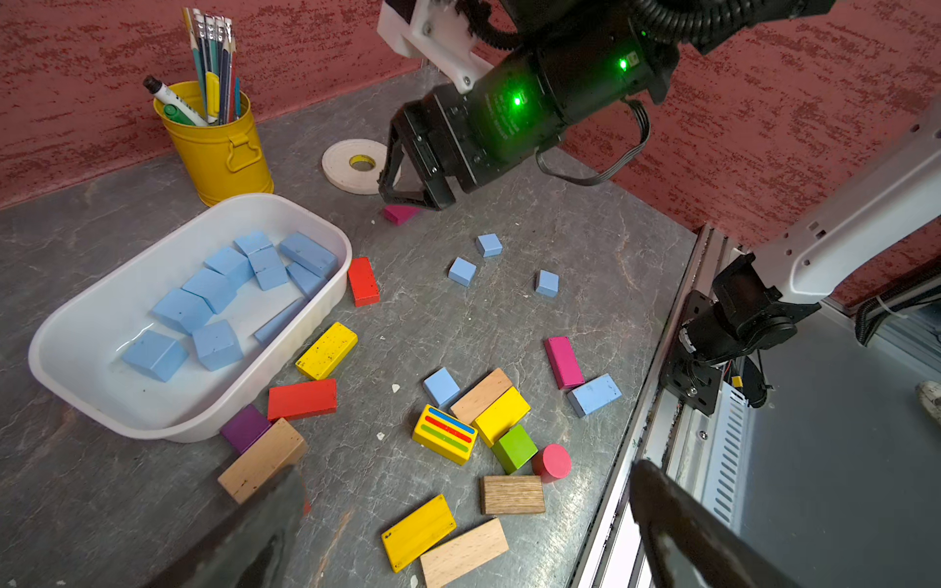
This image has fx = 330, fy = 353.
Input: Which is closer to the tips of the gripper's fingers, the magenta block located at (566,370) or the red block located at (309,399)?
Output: red block
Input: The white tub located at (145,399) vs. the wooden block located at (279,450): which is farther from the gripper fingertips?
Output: white tub
